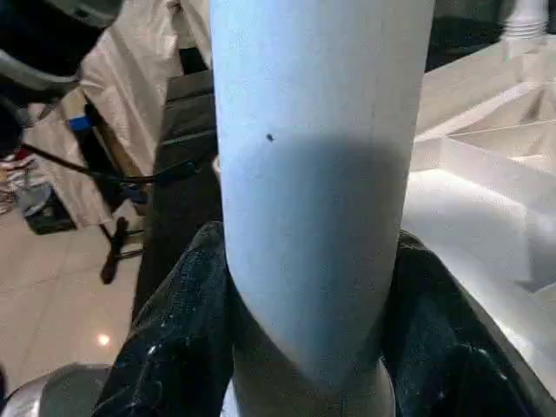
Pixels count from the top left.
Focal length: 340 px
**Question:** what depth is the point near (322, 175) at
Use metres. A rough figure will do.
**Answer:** 0.06 metres.

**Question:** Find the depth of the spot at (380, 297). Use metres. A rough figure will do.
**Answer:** 0.08 metres.

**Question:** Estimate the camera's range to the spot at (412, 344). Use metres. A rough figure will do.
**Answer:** 0.07 metres.

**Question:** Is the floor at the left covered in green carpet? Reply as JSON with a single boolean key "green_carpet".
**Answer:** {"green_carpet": false}

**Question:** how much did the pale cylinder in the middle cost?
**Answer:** The photo can't tell me what it cost.

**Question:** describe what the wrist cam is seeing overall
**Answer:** A pale cylindrical object stands upright between two black gripper fingers and fills the middle of the view. On the right are white panels with raised edges, and on the left there's a dark surface, a black cable and some light-coloured sheeting. The floor at the lower left is light and shiny.

